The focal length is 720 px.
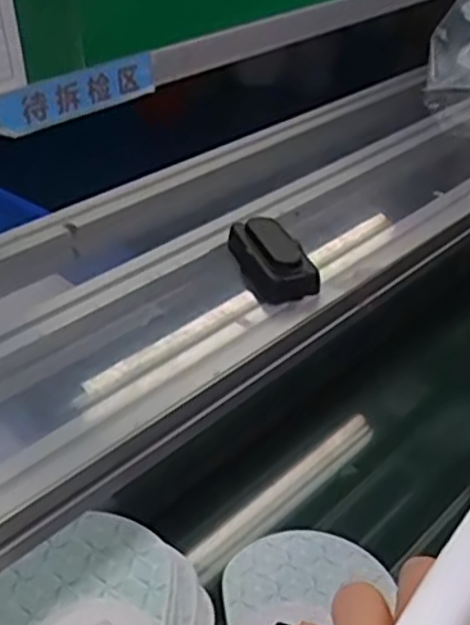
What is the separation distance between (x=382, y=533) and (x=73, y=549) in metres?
1.231

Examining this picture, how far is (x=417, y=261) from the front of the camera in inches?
26.50

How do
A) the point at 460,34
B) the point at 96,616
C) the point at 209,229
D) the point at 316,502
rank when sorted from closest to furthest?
1. the point at 96,616
2. the point at 209,229
3. the point at 460,34
4. the point at 316,502

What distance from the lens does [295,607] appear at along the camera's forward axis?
0.686m

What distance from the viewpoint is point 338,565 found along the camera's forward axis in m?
0.722

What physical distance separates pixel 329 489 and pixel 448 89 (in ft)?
3.236

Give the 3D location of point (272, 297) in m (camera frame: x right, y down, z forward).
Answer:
(0.031, -0.012, 0.595)

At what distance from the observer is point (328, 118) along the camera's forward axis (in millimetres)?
1018

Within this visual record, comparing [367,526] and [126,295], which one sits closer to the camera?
[126,295]

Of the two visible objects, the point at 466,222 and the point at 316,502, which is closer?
the point at 466,222

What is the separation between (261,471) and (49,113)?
3.760ft

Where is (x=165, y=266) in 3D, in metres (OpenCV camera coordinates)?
(-0.062, -0.041, 0.642)

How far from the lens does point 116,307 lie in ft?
1.936

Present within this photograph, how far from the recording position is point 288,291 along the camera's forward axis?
1.934 ft

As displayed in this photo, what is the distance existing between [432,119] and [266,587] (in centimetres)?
69.5

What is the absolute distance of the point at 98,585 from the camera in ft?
1.961

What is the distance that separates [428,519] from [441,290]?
68.8cm

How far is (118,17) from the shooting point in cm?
163.7

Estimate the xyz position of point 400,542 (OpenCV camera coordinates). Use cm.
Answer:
(39.6, 55.2, 171.1)

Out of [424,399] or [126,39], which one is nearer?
[424,399]

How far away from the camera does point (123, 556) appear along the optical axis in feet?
2.028

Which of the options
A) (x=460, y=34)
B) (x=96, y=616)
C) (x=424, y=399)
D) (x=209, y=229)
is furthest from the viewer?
(x=424, y=399)

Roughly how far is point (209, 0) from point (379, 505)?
1140 mm
